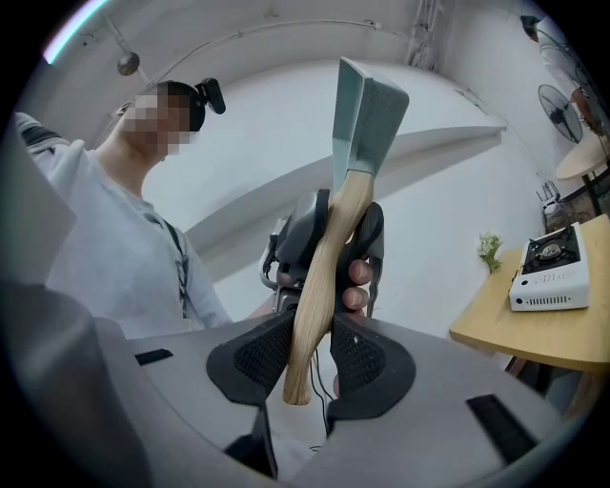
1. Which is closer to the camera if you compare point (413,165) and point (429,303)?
Point (429,303)
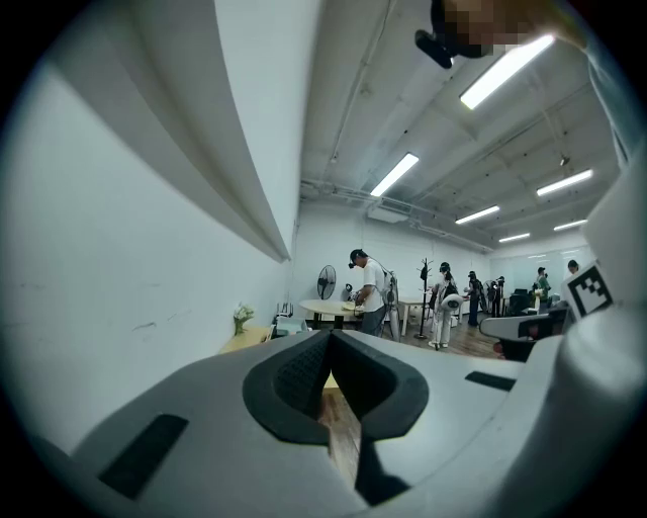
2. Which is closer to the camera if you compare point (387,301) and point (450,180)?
Point (387,301)
